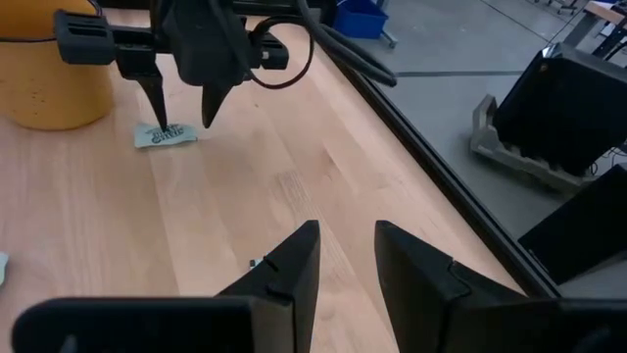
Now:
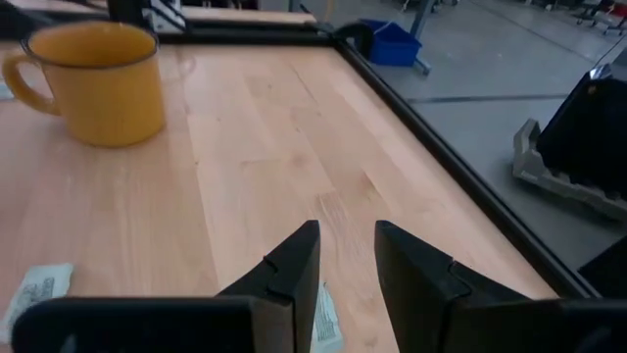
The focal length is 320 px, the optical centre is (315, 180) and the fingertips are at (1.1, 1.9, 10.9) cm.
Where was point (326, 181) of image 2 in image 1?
[287, 160]
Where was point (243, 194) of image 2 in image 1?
[199, 174]
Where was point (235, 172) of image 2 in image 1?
[191, 151]
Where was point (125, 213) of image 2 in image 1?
[68, 199]
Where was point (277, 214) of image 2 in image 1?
[235, 193]
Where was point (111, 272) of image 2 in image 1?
[53, 261]
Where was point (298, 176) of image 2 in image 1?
[257, 154]
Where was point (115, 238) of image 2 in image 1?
[56, 226]
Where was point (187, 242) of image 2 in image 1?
[138, 226]
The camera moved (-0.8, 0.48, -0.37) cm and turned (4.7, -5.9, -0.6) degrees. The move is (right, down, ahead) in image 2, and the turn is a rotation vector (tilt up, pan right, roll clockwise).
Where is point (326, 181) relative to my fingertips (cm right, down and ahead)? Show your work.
In image 1: (287, 160)
Lens distortion: small
Corrected for the turn = (287, 160) rotated by (-4.7, 5.9, 0.6) degrees = (320, 186)
Shift in x = 320 - 326 = -6 px, too small to triangulate
Estimated depth: about 35.6 cm
Right of the camera = (x - centre x) * depth / focal length = (326 - 315) * 35.6 / 320 = 1.2 cm
Down from the camera = (y - centre y) * depth / focal length = (181 - 180) * 35.6 / 320 = 0.1 cm
Offset = (right, down, depth) - fingertips = (1.2, 0.1, 35.6) - (1.1, 1.9, 10.9) = (0.1, -1.8, 24.7) cm
Between the fingers? no
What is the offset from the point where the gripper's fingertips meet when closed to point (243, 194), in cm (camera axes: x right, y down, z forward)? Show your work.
In image 1: (199, 174)
Lens distortion: small
Corrected for the turn = (199, 174) rotated by (-4.7, 5.9, 0.6) degrees = (235, 199)
Shift in x = 235 - 243 = -8 px, too small to triangulate
Estimated depth: about 32.2 cm
Right of the camera = (x - centre x) * depth / focal length = (243 - 315) * 32.2 / 320 = -7.2 cm
Down from the camera = (y - centre y) * depth / focal length = (194 - 180) * 32.2 / 320 = 1.4 cm
Offset = (right, down, depth) - fingertips = (-7.2, 1.4, 32.2) - (1.1, 1.9, 10.9) = (-8.3, -0.5, 21.3) cm
Between the fingers? no
